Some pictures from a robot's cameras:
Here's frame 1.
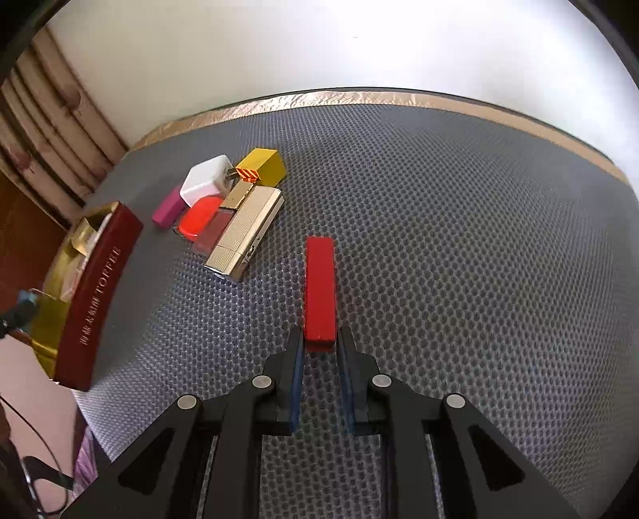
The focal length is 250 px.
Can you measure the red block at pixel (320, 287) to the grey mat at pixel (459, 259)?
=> 4.7 inches.
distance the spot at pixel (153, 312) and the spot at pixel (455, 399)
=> 9.6 inches.
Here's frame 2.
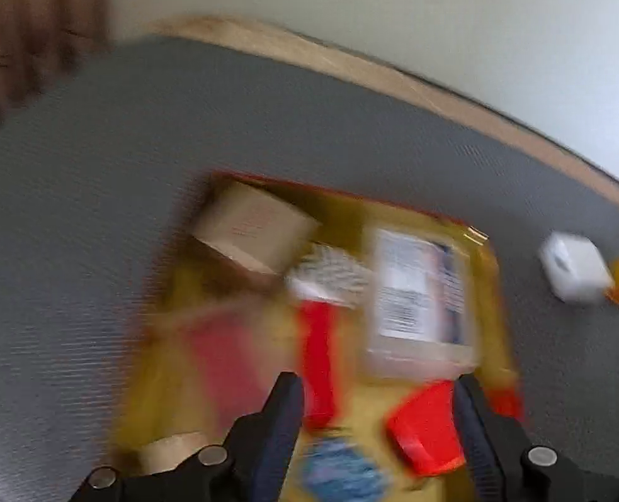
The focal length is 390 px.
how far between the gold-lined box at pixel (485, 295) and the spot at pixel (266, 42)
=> 17.0 inches.
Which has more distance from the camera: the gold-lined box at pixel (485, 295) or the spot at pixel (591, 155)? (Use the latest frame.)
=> The spot at pixel (591, 155).
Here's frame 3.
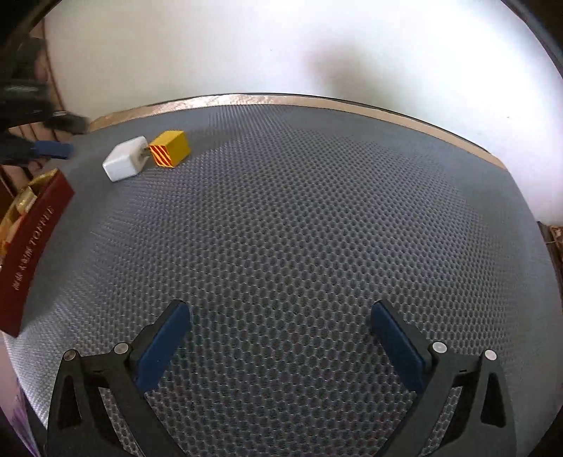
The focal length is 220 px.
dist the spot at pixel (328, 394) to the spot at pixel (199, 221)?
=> 5.9 inches.
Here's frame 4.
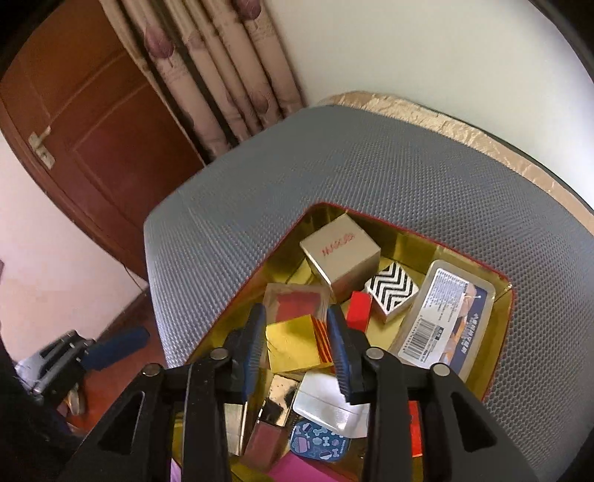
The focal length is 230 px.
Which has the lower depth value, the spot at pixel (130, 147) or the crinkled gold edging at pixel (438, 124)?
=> The crinkled gold edging at pixel (438, 124).
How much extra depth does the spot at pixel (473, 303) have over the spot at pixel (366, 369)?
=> 1.7 inches.
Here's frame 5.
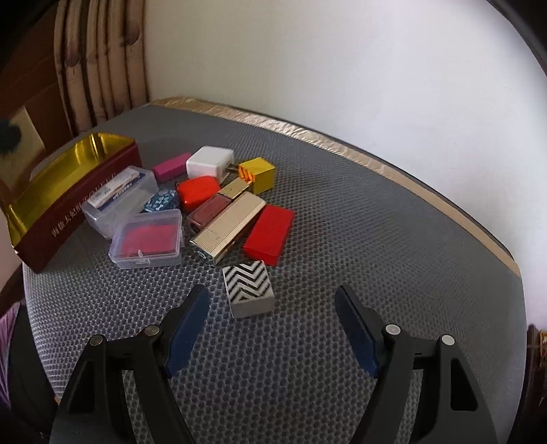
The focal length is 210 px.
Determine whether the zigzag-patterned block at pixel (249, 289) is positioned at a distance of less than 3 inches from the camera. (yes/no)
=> No.
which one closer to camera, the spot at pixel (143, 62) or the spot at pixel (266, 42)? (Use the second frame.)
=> The spot at pixel (143, 62).
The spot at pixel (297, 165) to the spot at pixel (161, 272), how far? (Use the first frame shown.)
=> 7.1 inches.
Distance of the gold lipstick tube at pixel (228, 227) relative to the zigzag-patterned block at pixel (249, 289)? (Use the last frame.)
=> 2.8 inches.
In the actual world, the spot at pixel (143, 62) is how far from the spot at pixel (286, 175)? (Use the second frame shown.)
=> 10.7 inches.
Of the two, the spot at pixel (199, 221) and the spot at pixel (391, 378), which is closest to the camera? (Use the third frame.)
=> The spot at pixel (391, 378).
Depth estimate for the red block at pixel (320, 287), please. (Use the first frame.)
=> 4.6 inches.
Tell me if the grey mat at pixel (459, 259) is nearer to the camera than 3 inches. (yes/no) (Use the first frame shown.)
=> No.
